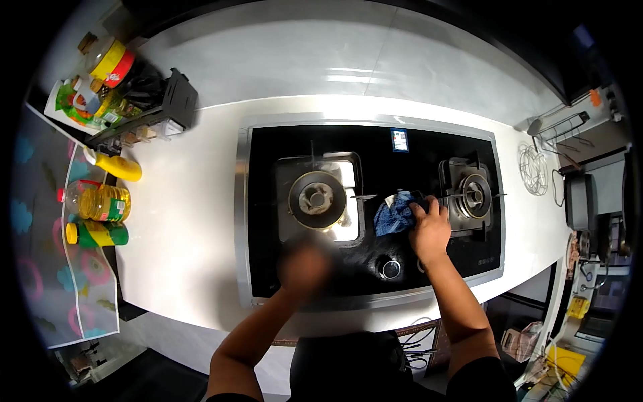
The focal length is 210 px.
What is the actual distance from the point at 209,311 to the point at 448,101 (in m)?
0.867

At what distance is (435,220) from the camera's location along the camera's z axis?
0.352 m

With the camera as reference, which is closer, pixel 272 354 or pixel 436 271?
pixel 436 271

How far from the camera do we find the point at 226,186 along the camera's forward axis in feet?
1.497

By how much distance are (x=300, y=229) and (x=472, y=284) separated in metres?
0.543

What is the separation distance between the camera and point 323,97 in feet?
1.593

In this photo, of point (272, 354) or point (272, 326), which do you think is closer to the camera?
point (272, 326)

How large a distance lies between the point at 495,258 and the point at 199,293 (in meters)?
0.848

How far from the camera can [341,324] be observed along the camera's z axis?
1.500 ft

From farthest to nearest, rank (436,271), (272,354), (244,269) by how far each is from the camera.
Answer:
(272,354)
(244,269)
(436,271)

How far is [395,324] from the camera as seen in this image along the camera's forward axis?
433mm

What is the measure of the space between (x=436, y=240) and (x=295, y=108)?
0.436 m

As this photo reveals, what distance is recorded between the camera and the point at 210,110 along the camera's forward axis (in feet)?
1.540

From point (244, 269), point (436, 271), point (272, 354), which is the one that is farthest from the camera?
point (272, 354)

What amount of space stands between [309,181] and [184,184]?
32.8cm

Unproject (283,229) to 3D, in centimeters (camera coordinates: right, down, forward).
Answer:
(-8.5, 6.1, 43.4)

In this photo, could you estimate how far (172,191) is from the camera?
0.438 m

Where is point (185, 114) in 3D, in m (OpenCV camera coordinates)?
(-0.317, -0.198, 0.366)

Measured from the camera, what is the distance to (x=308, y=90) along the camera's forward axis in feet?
1.547

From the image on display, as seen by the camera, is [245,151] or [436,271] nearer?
[436,271]

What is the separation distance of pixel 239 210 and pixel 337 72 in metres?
0.391

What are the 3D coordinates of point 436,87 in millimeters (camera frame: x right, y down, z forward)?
(289, -290, 412)

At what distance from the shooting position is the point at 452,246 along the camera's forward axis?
0.456 meters
